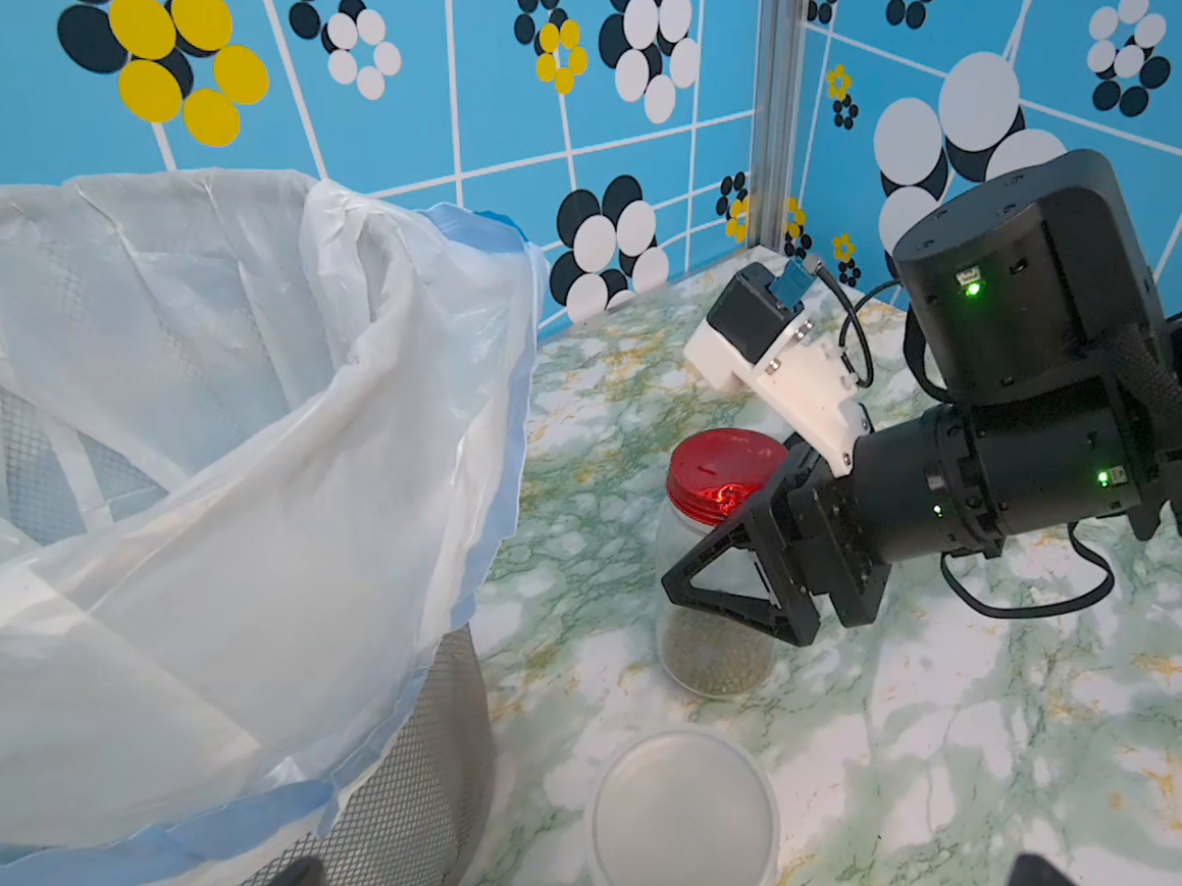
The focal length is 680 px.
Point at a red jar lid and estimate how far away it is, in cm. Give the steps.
Pixel: (724, 468)
Opposite edges: (674, 506), (760, 433)
Span in pixels = √((760 − 674)² + (506 − 433)²) = 113 px
True span ≈ 6.1 cm
Distance from the camera = focal length × true span / span in pixels = 680 × 6.1 / 113 = 36.7 cm
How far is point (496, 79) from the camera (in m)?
0.59
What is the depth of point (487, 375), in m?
0.26
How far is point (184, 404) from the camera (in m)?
0.32
